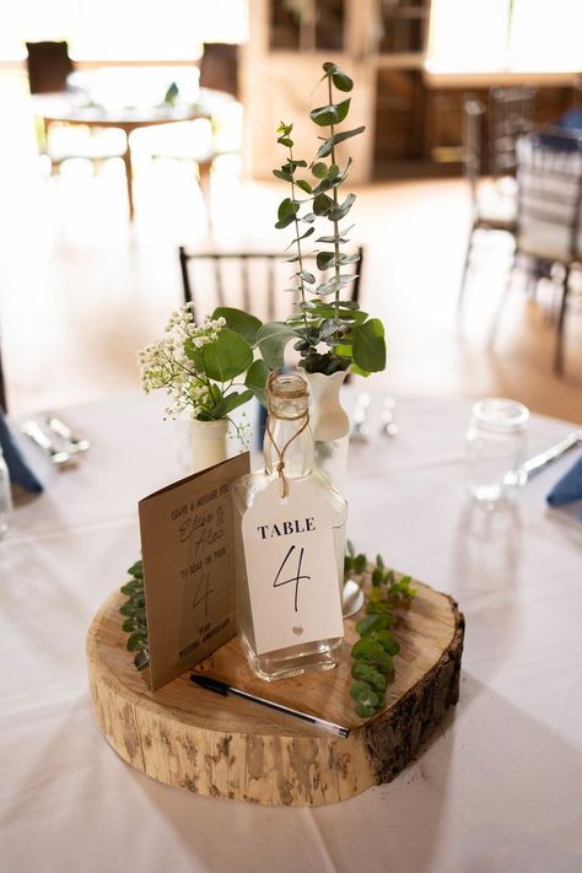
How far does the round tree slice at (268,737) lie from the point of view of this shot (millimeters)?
It's 1088 millimeters away.
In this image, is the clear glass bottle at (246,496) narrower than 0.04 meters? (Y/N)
N
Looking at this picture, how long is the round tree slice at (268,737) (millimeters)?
Estimated 281 millimeters.
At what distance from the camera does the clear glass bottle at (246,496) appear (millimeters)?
Looks like 1123 millimeters.
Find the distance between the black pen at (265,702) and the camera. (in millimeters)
About 1118 millimeters from the camera.
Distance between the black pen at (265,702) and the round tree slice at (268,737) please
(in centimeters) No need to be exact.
I'd say 4 centimeters.
